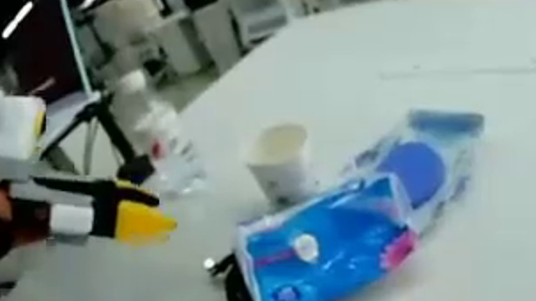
Prompt: Grasp planning: width of the paper cup?
a: 5.2 cm
b: 3.0 cm
Response: a

Prompt: How far away from the viewer does the bottle at (147, 117) sit?
a: 133.2 cm
b: 92.3 cm
c: 44.3 cm
d: 64.0 cm
Response: c

Prompt: How far is the paper cup from where the picture was taken?
a: 35.0 cm
b: 16.8 cm
Response: a

